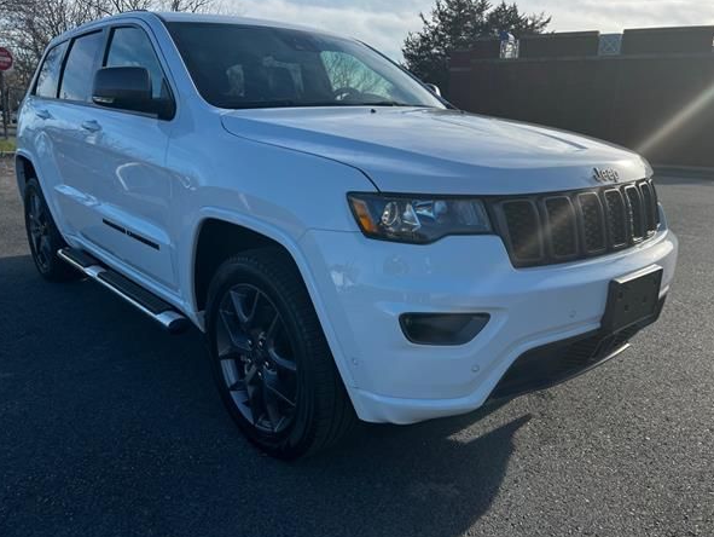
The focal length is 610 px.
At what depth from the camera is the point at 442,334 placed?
199 cm

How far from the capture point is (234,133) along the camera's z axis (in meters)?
2.55

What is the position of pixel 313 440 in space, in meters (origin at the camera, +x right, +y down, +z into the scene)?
(-0.17, 0.67, 2.37)

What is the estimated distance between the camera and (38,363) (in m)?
3.54

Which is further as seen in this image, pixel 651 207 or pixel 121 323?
pixel 121 323

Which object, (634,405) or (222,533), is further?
(634,405)

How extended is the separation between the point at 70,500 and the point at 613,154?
8.54ft

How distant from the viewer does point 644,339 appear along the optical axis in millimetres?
3931

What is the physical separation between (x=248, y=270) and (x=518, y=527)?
4.60 feet

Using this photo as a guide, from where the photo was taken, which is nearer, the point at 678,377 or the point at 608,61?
the point at 678,377

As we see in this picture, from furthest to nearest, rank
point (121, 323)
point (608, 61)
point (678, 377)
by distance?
point (608, 61) → point (121, 323) → point (678, 377)

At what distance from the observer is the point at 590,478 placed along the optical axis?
2.49m

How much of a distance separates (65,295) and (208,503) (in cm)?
303

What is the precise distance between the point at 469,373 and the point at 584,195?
810 millimetres

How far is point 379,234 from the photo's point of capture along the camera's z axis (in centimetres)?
198

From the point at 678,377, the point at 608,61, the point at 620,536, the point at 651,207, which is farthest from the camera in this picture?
the point at 608,61

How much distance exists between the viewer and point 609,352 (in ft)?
8.16

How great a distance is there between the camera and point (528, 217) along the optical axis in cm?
209

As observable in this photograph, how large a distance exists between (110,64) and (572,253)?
306 cm

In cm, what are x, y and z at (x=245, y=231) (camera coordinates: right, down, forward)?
(-48, -16, 263)

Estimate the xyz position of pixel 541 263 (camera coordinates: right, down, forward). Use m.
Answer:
(0.63, -0.02, 2.09)

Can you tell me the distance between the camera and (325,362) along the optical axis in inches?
87.8

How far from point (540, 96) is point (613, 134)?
151 inches
